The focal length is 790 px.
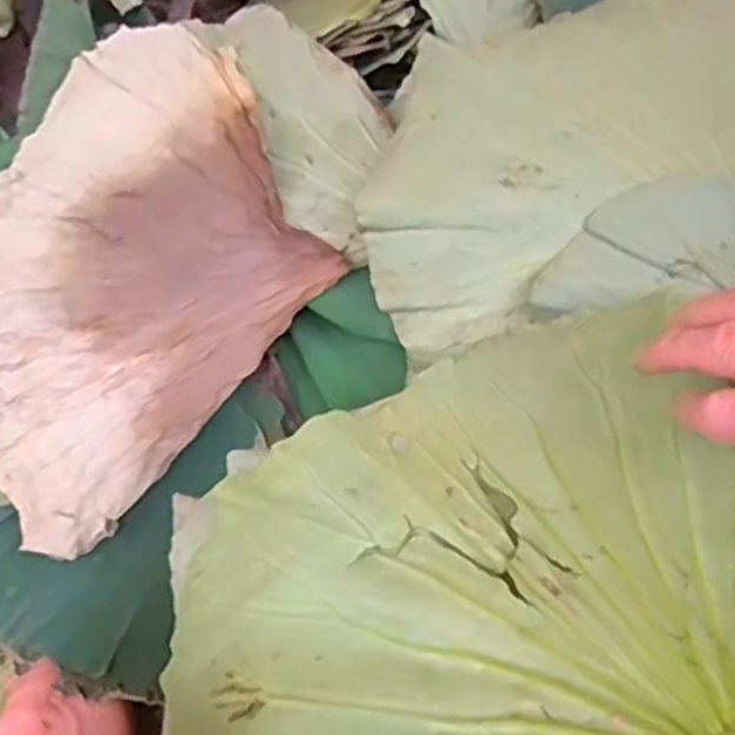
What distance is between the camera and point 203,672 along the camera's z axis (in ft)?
1.311

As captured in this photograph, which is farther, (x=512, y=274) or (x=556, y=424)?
(x=512, y=274)

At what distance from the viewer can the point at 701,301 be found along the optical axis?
0.308 meters

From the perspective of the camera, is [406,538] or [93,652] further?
[93,652]

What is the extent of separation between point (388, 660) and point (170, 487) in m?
0.325

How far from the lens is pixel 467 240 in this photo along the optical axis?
2.046 ft

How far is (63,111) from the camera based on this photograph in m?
0.752

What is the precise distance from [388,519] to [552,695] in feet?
0.411

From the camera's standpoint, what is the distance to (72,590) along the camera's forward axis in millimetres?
581

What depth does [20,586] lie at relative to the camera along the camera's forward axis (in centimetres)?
59.5

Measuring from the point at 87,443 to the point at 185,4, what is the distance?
764 mm

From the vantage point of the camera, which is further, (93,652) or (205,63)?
(205,63)

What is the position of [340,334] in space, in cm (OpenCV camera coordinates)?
(-2.1, -2.7, 68.1)

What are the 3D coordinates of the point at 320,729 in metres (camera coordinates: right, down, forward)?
(-0.021, 0.165, 0.350)

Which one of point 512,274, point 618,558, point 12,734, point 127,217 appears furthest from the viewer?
point 127,217

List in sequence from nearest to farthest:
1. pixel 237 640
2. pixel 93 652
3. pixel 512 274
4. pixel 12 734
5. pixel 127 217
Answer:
pixel 12 734 → pixel 237 640 → pixel 93 652 → pixel 512 274 → pixel 127 217

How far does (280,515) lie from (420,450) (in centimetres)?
8.2

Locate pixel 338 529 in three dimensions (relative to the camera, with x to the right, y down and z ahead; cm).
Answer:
(-1.5, 8.4, 40.5)

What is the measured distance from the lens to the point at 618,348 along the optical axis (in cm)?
38.8

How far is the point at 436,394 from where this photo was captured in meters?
0.466

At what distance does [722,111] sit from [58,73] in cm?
60.0

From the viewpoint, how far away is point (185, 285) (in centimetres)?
66.6

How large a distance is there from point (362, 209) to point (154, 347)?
7.81 inches
